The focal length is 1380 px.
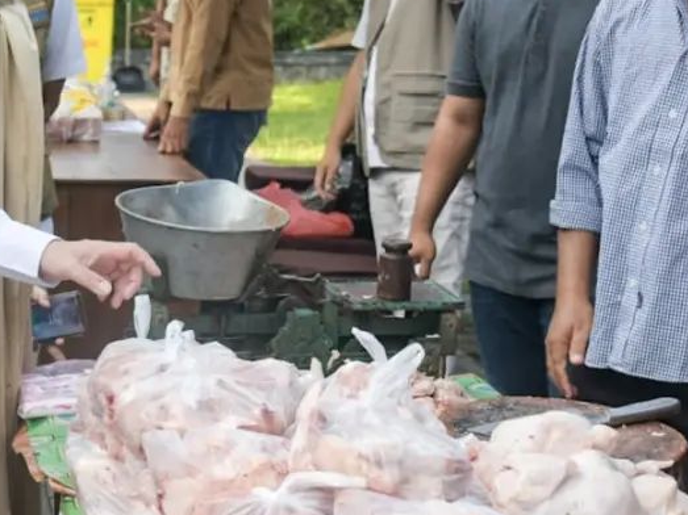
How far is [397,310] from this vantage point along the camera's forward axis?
121 inches

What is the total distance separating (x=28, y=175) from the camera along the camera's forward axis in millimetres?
2630

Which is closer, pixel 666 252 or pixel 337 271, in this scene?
pixel 666 252

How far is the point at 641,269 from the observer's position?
2.76 meters

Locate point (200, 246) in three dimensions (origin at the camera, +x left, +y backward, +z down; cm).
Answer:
(29, -275, -2)

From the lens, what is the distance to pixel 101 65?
10579 millimetres

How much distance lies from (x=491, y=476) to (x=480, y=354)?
1.77m

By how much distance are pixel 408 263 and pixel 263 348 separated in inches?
14.9

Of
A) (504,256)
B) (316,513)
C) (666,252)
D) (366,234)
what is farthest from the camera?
(366,234)

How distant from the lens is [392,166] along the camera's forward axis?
17.5ft

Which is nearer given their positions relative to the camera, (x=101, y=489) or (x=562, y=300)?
(x=101, y=489)

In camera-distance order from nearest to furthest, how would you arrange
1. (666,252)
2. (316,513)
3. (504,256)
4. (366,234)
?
(316,513) < (666,252) < (504,256) < (366,234)

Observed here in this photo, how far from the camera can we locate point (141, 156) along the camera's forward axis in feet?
16.9

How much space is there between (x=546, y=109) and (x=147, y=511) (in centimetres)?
198

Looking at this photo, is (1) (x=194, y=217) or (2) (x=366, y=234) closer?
(1) (x=194, y=217)

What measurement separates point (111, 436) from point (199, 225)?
3.41ft

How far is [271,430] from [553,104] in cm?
171

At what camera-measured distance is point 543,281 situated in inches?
137

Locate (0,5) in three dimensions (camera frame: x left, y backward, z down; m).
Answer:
(0.66, -2.60, -0.49)

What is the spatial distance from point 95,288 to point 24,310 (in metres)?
0.44

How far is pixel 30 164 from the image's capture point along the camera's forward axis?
2631 mm

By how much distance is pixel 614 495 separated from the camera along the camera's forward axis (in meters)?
1.92

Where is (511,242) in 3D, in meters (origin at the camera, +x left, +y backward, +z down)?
(-0.41, -3.52, -0.04)
